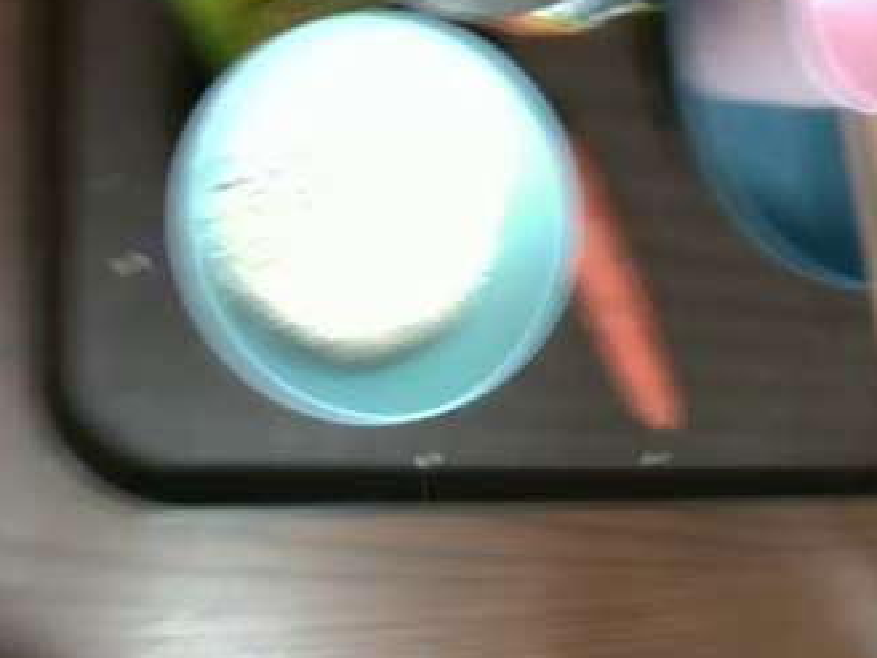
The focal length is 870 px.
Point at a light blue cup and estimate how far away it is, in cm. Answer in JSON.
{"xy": [401, 390], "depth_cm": 29.3}
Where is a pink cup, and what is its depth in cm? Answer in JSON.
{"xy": [817, 30], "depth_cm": 27.7}
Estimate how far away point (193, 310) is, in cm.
28.4
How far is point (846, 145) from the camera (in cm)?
36.6
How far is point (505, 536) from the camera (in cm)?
35.9
